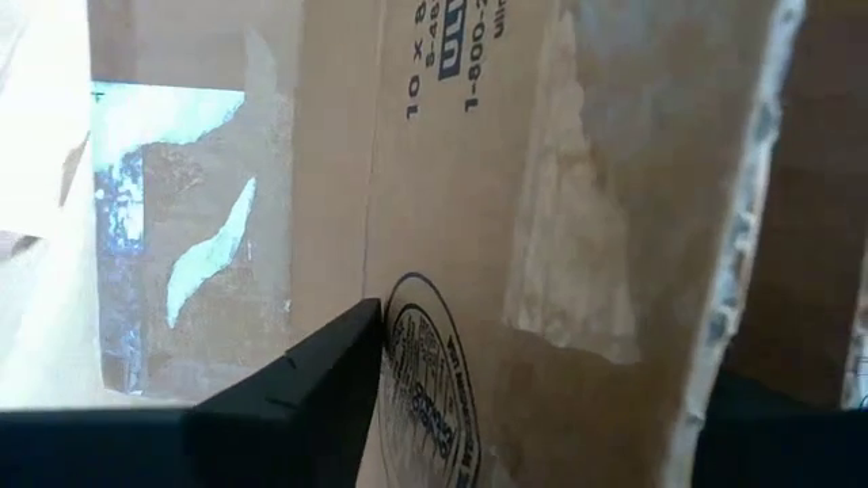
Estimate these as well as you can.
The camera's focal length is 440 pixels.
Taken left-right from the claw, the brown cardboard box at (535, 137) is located 0.005 metres to the right.
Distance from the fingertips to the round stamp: 0.031 metres.
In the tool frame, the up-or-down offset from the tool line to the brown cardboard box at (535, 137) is 0.048 metres up.
